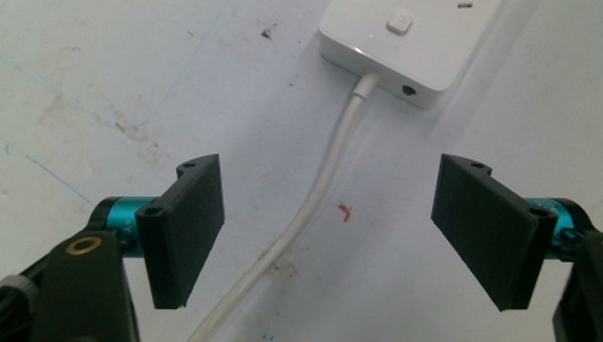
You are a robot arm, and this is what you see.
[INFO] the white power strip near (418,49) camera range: 17.4 cm.
